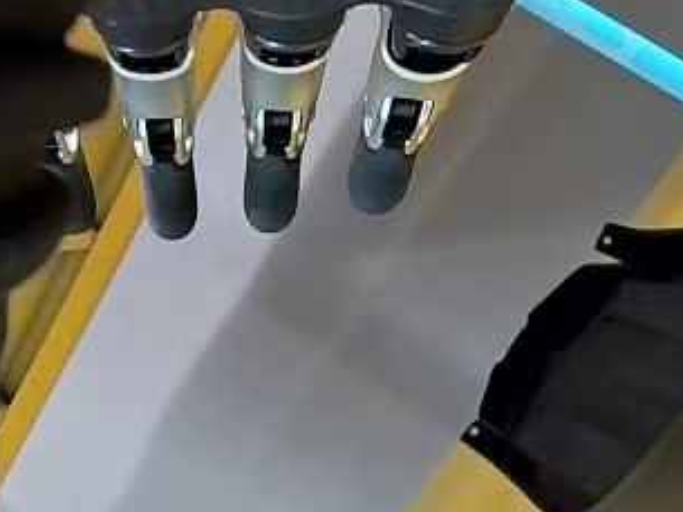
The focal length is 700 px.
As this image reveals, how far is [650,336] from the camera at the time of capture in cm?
34.3

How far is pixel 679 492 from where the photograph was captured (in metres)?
0.23

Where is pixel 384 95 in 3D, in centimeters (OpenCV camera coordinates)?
(0.8, -3.2, 15.1)

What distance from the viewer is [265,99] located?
0.16 meters

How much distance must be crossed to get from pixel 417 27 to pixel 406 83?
21mm

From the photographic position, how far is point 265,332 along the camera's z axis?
0.85 m

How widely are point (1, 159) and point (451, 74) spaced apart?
10.4cm

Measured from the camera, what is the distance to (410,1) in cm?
9.8

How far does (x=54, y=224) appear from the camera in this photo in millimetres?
64

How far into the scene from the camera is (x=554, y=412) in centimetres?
38.3

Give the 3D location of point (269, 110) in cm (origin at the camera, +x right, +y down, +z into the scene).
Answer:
(-1.7, -3.3, 16.5)

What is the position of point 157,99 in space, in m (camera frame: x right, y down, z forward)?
(-0.040, -0.034, 0.154)

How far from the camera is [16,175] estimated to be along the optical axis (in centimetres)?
5.9

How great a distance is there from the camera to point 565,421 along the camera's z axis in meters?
0.37
